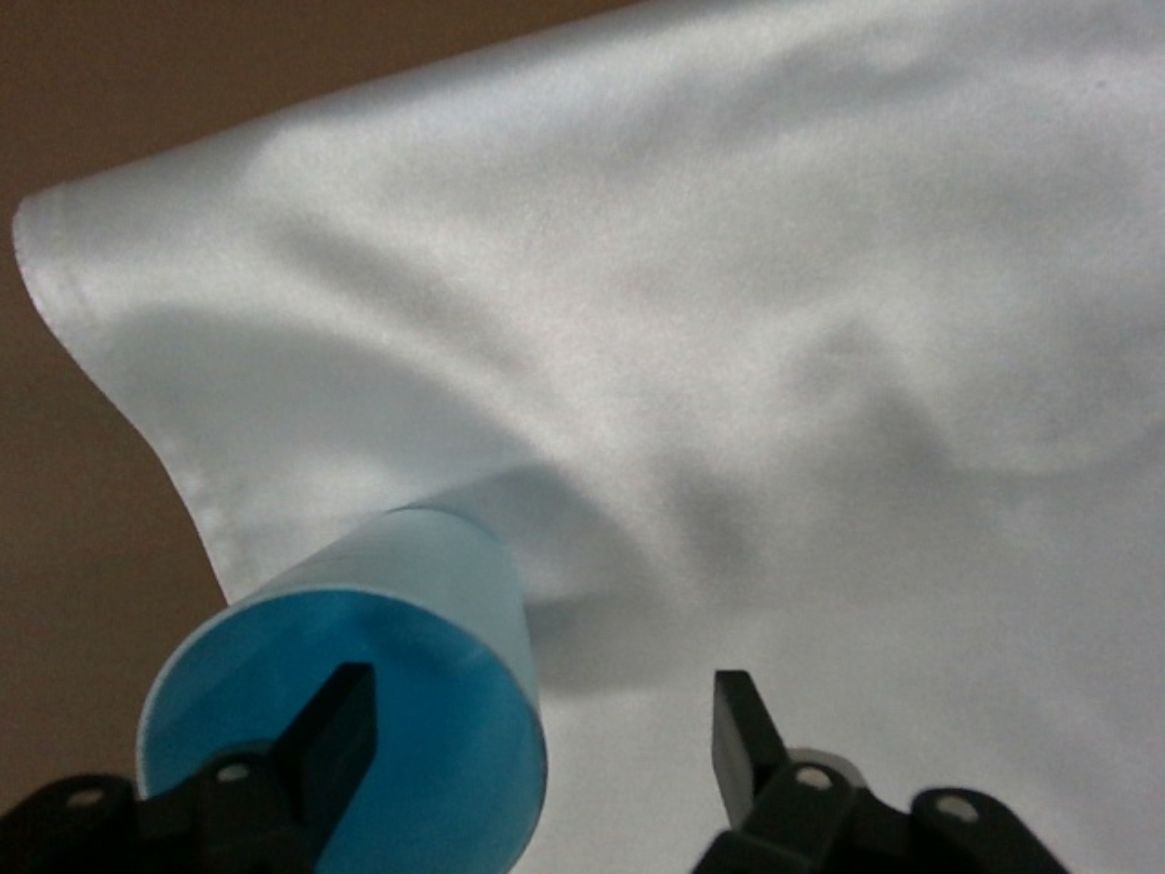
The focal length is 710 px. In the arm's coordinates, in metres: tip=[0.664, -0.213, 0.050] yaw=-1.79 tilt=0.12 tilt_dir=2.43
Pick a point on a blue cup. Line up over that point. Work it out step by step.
Blue cup: pixel (414, 596)
Going straight down, the gripper lands at: (543, 711)
Offset right in the image ≈ -0.019 m
Offset up in the image ≈ 0.040 m
Image right, in the arm's axes = (cos(yaw), sin(yaw)) = (cos(-1.79), sin(-1.79)) = (-0.217, -0.976)
Image up, in the arm's axes = (-sin(yaw), cos(yaw)) = (0.976, -0.217)
Move = offset right × image right + offset up × image up = -0.019 × (-0.217, -0.976) + 0.040 × (0.976, -0.217) = (0.043, 0.010) m
New position = tip + move = (0.664, -0.213) + (0.043, 0.010) = (0.707, -0.203) m
Length of the move = √(0.043² + 0.010²) = 0.044 m
Lined up to begin with (within 0.02 m)? 0.044 ≥ 0.02, so no
